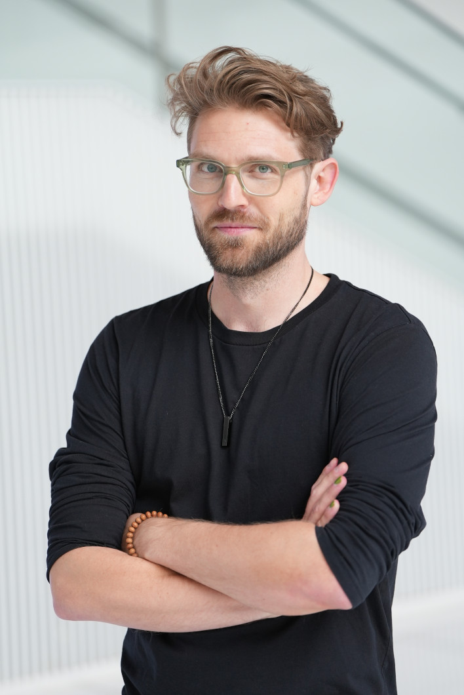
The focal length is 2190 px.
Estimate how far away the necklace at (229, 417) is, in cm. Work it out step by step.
Endpoints: (313, 269), (221, 446)
True size ~ 24.3 cm
Size in pixels = sqrt((313 - 221)**2 + (446 - 269)**2) = 199 px
Depth = focal length * true size / size in pixels = 2190 * 24.3 / 199 = 267.4 cm
